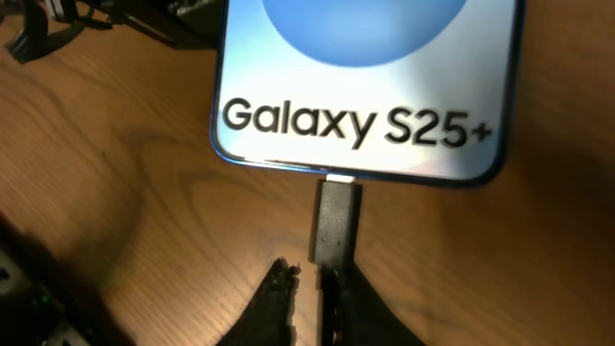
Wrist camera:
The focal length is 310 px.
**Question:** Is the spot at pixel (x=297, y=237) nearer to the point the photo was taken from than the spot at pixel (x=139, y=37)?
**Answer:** Yes.

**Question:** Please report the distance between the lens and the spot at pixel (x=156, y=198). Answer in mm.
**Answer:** 324 millimetres.

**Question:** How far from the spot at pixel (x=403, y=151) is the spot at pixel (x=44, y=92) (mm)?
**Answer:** 484 millimetres.

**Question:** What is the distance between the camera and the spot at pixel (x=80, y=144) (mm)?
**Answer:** 359 millimetres.

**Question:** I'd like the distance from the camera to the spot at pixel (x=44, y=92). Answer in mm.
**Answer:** 390 millimetres.

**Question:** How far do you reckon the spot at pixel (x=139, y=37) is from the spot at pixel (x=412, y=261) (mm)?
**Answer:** 402 millimetres.

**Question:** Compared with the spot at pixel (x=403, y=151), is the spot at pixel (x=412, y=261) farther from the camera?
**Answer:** Yes.

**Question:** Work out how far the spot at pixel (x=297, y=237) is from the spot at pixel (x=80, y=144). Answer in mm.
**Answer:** 279 millimetres.

